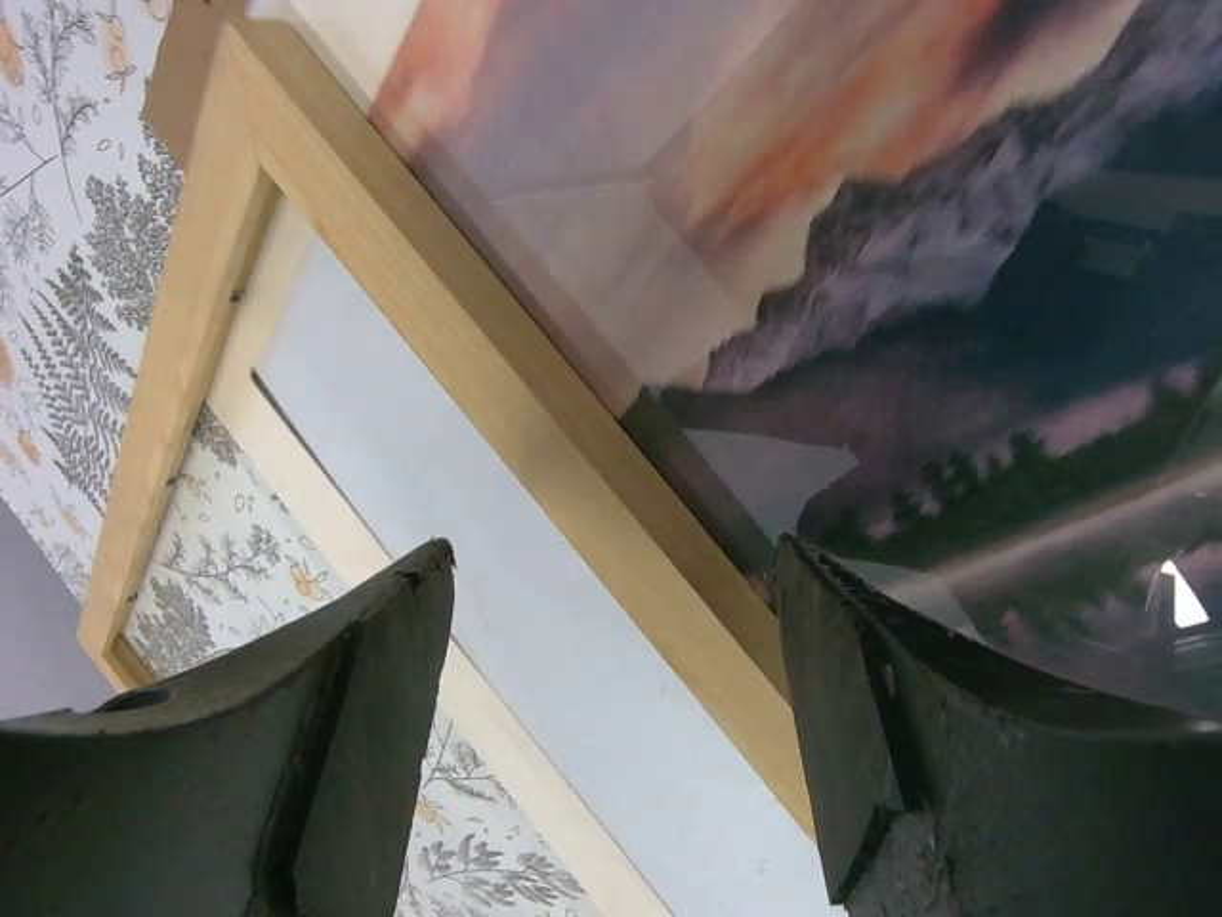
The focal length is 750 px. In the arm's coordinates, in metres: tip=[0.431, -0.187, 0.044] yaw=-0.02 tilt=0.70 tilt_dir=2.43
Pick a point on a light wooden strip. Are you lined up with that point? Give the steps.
Light wooden strip: pixel (329, 161)
Going straight down, the gripper lands at: (640, 535)
Error right in the image ≈ -0.080 m
Error up in the image ≈ 0.070 m
Image right, in the arm's axes = (cos(yaw), sin(yaw)) = (cos(-0.02), sin(-0.02)) = (1.000, -0.020)
Image up, in the arm's axes = (-sin(yaw), cos(yaw)) = (0.020, 1.000)
Move = error right * image right + error up * image up = -0.080 * (1.000, -0.020) + 0.070 * (0.020, 1.000) = (-0.079, 0.072) m
New position = tip + move = (0.431, -0.187) + (-0.079, 0.072) = (0.352, -0.115) m
Distance to move = sqrt((-0.079)^2 + 0.072^2) = 0.107 m
Lined up (within 0.02 m)? 0.107 >= 0.02, so no
